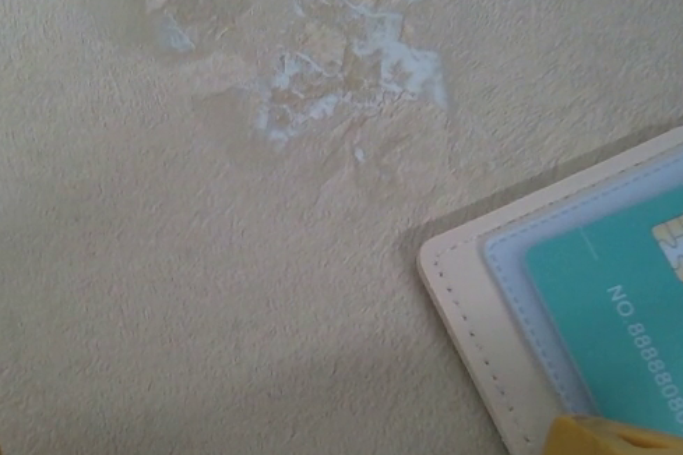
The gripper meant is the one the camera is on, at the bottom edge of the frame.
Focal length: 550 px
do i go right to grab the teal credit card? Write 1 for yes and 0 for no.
1
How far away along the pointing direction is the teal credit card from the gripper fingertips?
0.016 m
